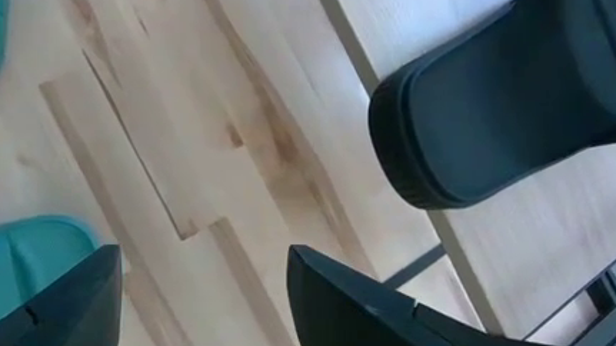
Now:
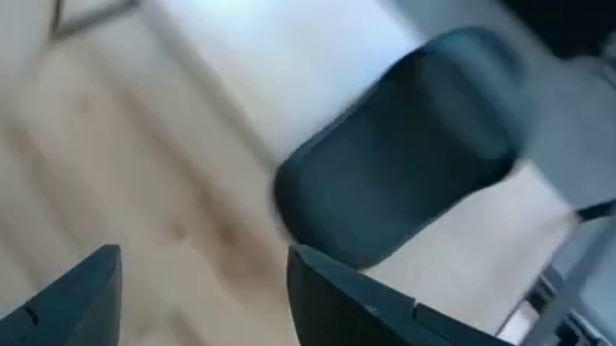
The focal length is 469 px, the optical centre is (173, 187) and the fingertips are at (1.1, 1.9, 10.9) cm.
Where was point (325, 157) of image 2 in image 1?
[437, 78]
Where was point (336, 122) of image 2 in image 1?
[457, 40]
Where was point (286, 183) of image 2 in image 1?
[395, 99]
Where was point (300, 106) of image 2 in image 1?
[418, 16]
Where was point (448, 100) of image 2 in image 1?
[586, 42]
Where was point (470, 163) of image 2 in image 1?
[599, 114]
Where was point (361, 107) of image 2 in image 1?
[489, 28]
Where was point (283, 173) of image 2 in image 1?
[393, 87]
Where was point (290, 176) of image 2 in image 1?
[398, 96]
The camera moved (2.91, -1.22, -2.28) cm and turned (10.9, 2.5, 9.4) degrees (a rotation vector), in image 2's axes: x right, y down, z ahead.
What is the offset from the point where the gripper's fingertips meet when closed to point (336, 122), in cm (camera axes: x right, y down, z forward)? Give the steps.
In image 1: (457, 40)
Lens distortion: small
Corrected for the turn = (457, 40) rotated by (-10.9, -2.5, -9.4) degrees = (399, 96)
Shift in x = 399 - 336 = 63 px
Pixels from centre = 399 - 173 = 226 px
Depth = (focal length * move right - pixels from centre * move ahead) / shift = (469 * 2.91 - 226 * (-2.28)) / 63 = (1364.79 - (-515.28)) / 63 = 1880.07 / 63 = 29.8 cm
Right of the camera = (x - centre x) * depth / focal length = (336 - 173) * 29.8 / 469 = 10.4 cm
Down from the camera = (y - centre y) * depth / focal length = (122 - 187) * 29.8 / 469 = -4.1 cm
From the fingertips = (right, down, depth) - fingertips = (10.4, -4.1, 29.8) - (1.1, 1.9, 10.9) = (9.3, -6.0, 18.9) cm
Between the fingers? no
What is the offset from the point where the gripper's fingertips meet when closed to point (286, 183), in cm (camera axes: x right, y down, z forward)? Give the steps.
In image 1: (395, 99)
Lens distortion: small
Corrected for the turn = (395, 99) rotated by (-10.9, -2.5, -9.4) degrees = (356, 158)
Shift in x = 356 - 286 = 70 px
Pixels from centre = 356 - 173 = 183 px
Depth = (focal length * move right - pixels from centre * move ahead) / shift = (469 * 2.91 - 183 * (-2.28)) / 70 = (1364.79 - (-417.24)) / 70 = 1782.03 / 70 = 25.5 cm
Right of the camera = (x - centre x) * depth / focal length = (286 - 173) * 25.5 / 469 = 6.1 cm
Down from the camera = (y - centre y) * depth / focal length = (183 - 187) * 25.5 / 469 = -0.2 cm
From the fingertips = (right, down, depth) - fingertips = (6.1, -0.2, 25.5) - (1.1, 1.9, 10.9) = (5.0, -2.1, 14.6) cm
Between the fingers? no
